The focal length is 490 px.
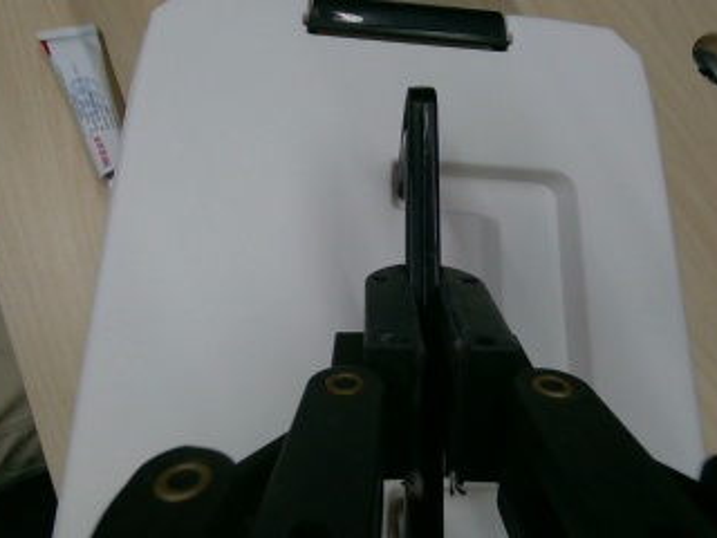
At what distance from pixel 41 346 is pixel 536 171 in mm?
274

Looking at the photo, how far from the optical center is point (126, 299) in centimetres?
12.6

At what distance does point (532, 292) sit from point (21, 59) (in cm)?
35.5

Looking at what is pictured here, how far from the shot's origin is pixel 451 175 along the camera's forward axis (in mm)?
158

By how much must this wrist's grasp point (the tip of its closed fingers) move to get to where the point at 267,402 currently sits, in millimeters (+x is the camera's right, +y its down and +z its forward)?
(-34, 25, 5)

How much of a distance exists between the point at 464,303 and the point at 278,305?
58 mm

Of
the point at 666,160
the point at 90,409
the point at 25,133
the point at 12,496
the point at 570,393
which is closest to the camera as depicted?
the point at 570,393

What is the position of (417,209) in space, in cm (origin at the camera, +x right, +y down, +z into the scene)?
(1.2, -1.2, 9.7)

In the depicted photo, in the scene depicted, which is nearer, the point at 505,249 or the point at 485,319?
the point at 485,319

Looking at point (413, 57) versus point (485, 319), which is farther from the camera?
point (413, 57)

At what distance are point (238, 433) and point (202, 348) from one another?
2.3cm

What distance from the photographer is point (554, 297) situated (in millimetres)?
145

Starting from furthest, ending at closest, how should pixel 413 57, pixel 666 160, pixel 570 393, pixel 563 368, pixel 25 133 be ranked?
pixel 666 160 → pixel 25 133 → pixel 413 57 → pixel 563 368 → pixel 570 393

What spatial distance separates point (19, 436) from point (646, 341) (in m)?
0.405

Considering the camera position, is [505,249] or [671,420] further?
[505,249]

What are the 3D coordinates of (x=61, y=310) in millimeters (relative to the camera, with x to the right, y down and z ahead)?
(-169, 24, 281)

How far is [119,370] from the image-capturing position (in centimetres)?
11.8

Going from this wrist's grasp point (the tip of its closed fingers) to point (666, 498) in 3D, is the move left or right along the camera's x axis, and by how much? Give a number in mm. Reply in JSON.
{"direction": "right", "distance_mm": 19}

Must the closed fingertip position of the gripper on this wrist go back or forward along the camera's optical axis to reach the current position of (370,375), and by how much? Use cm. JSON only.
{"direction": "back", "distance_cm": 4.1}

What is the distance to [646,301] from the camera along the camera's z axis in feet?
0.459

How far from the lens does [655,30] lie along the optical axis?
0.368 meters

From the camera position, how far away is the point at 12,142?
306mm

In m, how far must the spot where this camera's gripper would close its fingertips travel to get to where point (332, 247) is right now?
0.033

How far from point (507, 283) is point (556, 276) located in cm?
1.7

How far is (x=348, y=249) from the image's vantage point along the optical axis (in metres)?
0.135

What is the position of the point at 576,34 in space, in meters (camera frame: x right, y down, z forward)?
(0.078, -0.083, 0.170)

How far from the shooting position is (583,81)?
16.5 cm
